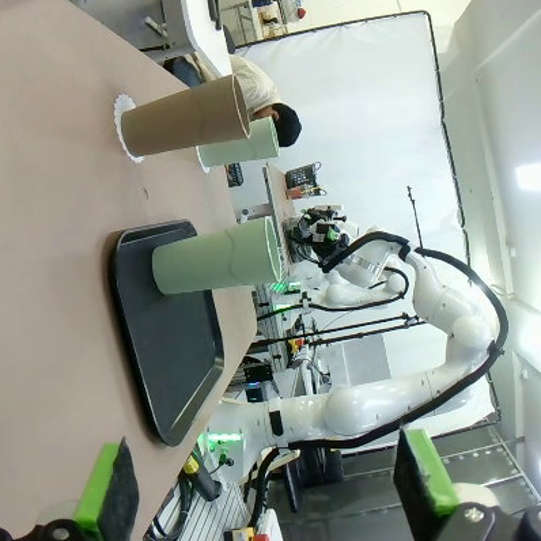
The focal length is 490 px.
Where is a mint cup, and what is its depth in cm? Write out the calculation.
Pixel: (239, 256)
Edge pixels: (212, 232), (219, 287)
Size in the image = √((219 − 212)² + (287 − 232)²) = 55 px
Real size ≈ 7.0 cm
Distance = focal length × real size / size in the image = 490 × 7.0 / 55 = 62.4 cm
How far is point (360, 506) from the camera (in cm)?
405.4
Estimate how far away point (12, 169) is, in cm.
36.3
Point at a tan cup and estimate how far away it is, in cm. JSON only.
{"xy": [200, 114], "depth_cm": 57.8}
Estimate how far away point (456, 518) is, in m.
0.09
